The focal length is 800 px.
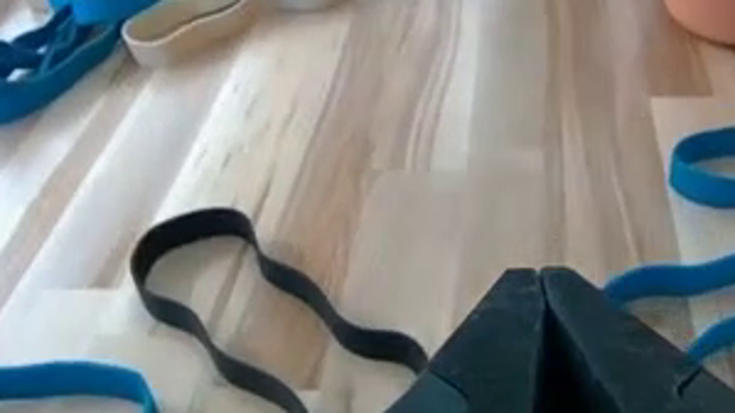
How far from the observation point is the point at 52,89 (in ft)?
1.451

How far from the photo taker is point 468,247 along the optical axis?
322mm

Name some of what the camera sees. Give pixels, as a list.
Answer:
- black band [261, 323]

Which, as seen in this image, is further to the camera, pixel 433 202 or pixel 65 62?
pixel 65 62

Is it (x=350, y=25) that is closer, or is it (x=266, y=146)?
(x=266, y=146)

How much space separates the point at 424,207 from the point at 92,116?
19.1 cm

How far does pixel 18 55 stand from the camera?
1.483 feet

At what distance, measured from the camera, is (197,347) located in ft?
0.999

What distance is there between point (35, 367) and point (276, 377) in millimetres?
82

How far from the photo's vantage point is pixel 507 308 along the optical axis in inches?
3.53

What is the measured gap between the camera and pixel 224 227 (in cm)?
34.7

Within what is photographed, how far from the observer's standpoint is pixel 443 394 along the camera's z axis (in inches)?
2.74

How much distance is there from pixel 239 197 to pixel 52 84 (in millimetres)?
147

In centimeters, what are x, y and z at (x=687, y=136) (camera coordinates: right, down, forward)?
(14.9, -3.2, 35.4)

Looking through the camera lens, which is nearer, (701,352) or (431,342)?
(701,352)

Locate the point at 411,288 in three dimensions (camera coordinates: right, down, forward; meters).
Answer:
(0.018, 0.032, 0.311)

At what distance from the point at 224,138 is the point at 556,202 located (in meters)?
0.166

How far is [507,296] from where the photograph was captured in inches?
3.70
